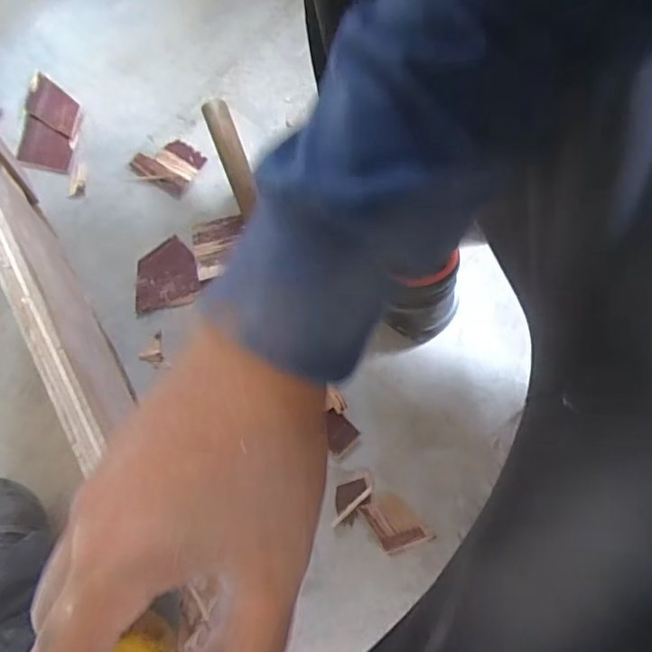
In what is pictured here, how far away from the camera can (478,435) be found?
24.93 inches

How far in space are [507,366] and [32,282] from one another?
1.661 ft

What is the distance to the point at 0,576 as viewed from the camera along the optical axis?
1.499ft

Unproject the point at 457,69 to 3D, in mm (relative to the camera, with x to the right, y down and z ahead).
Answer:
(40, -79, 166)

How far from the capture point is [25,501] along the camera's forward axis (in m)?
0.550

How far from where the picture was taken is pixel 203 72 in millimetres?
777

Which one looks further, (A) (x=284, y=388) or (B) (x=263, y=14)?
(B) (x=263, y=14)

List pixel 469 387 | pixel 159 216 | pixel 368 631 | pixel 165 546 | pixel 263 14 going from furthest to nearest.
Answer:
pixel 263 14, pixel 159 216, pixel 469 387, pixel 368 631, pixel 165 546

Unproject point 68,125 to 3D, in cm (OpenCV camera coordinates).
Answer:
(-34.8, -27.0, 73.2)

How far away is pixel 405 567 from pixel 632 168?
1.553 ft

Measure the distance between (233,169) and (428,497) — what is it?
437 millimetres

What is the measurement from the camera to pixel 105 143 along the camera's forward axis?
733mm

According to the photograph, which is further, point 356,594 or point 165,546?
point 356,594

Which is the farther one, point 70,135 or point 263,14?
point 263,14

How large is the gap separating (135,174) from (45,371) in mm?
428

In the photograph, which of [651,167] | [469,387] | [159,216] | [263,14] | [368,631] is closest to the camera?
[651,167]

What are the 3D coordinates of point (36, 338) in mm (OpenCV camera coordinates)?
(-194, 8, 364)

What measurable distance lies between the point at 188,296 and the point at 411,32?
1.744 ft

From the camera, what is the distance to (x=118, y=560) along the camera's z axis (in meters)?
0.167

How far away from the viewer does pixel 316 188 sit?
169 mm

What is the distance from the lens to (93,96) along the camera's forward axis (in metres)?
0.756

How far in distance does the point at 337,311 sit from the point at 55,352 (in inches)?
10.23

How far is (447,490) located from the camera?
616mm
